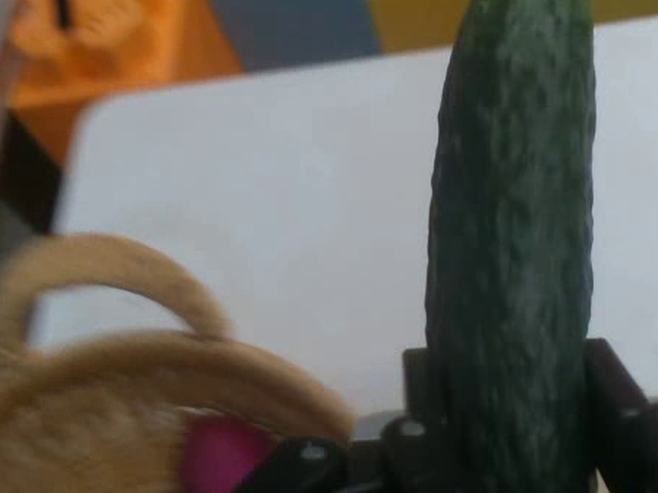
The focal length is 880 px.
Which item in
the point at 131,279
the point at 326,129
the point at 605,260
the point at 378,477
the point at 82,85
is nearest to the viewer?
the point at 378,477

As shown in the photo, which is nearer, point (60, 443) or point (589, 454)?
point (589, 454)

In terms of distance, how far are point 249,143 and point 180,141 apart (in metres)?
0.05

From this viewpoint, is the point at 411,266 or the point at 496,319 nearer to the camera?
the point at 496,319

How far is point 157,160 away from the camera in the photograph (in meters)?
0.55

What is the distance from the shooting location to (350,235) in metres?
0.49

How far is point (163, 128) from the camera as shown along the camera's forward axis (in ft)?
1.86

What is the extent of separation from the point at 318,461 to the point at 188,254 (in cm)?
38.5

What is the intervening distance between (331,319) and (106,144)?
8.14 inches

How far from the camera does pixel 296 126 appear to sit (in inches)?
21.28

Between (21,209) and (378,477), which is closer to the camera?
(378,477)

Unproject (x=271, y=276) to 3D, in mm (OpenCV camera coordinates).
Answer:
(-31, 17, 486)

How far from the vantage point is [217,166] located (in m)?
0.54

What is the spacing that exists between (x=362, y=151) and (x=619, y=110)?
0.14m

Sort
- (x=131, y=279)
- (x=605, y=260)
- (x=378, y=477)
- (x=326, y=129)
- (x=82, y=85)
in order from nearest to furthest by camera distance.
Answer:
(x=378, y=477) → (x=131, y=279) → (x=605, y=260) → (x=326, y=129) → (x=82, y=85)

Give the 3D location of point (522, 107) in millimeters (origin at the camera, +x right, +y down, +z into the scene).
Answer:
(34, -24, 155)

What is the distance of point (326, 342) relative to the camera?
45.5 centimetres

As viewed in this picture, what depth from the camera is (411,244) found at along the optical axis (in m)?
0.48

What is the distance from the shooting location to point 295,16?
2.884ft

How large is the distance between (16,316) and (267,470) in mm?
269

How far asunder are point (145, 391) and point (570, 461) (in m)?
0.28

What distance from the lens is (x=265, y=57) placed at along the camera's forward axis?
36.31 inches

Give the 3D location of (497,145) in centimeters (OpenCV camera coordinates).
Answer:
(3.0, -1.8, 15.6)
